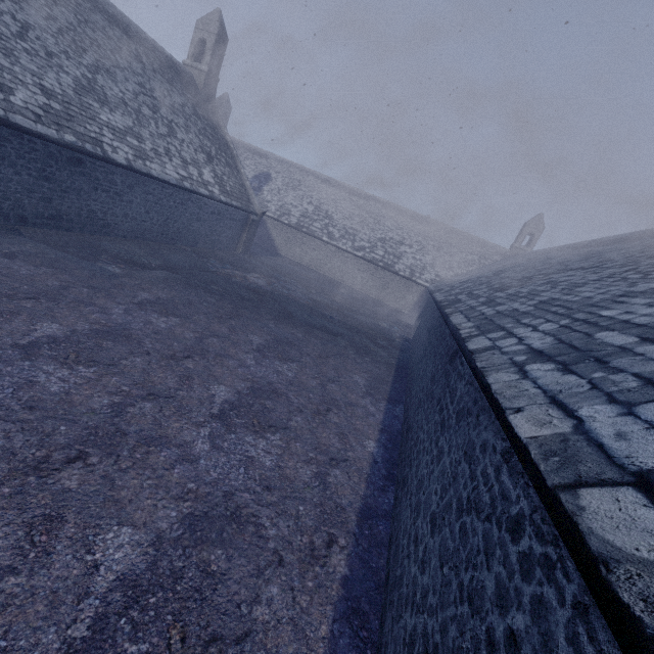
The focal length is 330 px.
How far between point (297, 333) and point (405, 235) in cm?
2390

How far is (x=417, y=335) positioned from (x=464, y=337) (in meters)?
11.2

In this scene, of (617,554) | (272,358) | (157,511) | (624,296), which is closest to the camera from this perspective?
(617,554)

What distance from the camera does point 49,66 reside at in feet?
35.1

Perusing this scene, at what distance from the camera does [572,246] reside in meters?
19.9

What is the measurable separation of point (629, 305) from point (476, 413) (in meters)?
2.67

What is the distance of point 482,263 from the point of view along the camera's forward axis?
30812 millimetres

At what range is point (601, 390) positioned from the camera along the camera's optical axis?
252 cm

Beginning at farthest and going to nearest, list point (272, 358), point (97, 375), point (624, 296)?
point (272, 358) > point (97, 375) > point (624, 296)

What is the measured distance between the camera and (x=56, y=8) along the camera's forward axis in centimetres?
1198

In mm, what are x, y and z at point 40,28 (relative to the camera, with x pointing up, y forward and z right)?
(9976, 10914, -9567)

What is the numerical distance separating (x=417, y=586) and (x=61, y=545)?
3408 millimetres

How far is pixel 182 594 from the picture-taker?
3119mm

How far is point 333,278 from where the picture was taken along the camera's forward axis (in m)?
30.8

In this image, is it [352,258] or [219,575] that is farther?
[352,258]

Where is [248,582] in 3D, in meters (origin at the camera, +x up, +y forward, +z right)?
(-2.70, 3.45, -0.82)

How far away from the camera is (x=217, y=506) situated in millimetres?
4117

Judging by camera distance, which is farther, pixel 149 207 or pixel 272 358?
pixel 149 207

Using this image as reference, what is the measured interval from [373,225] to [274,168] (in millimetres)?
13044

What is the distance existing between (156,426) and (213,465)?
3.53ft

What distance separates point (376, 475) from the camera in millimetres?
6004

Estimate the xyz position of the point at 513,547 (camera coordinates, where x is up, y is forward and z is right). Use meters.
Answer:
(-1.42, 2.11, 1.20)

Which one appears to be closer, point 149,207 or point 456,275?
point 149,207
